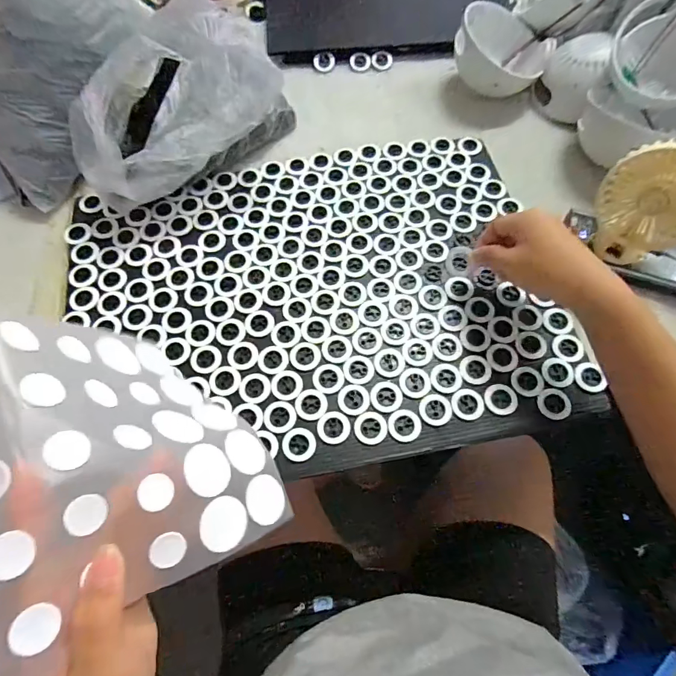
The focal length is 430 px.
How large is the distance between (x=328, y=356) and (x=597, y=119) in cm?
41.9

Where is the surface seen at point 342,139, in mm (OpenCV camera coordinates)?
(5, -248, 554)

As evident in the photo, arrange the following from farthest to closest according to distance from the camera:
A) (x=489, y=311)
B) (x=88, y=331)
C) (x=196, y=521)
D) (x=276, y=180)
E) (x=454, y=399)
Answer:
1. (x=276, y=180)
2. (x=489, y=311)
3. (x=454, y=399)
4. (x=88, y=331)
5. (x=196, y=521)

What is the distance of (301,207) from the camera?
486mm

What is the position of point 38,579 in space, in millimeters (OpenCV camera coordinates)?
(-121, 97, 166)

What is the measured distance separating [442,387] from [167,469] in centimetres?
25.2

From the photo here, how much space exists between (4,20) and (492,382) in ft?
1.874

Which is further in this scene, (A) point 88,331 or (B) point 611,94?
(B) point 611,94

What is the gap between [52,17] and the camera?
422 mm

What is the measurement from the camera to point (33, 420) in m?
0.185

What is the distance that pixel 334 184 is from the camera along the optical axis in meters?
0.501

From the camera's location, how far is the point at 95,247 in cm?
45.4

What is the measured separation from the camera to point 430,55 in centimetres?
62.3

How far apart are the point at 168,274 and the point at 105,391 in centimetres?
24.3

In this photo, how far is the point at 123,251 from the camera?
455 mm

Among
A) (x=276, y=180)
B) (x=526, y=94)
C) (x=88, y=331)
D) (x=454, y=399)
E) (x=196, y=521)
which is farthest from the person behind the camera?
(x=526, y=94)

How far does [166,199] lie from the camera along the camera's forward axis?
0.484 meters

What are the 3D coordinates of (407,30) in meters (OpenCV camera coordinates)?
(0.100, -0.443, 0.646)

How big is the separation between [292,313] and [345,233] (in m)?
0.114

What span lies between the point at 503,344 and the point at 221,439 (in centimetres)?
27.9

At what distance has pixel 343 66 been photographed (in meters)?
0.612

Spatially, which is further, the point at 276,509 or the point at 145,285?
the point at 145,285

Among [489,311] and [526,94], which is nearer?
[489,311]
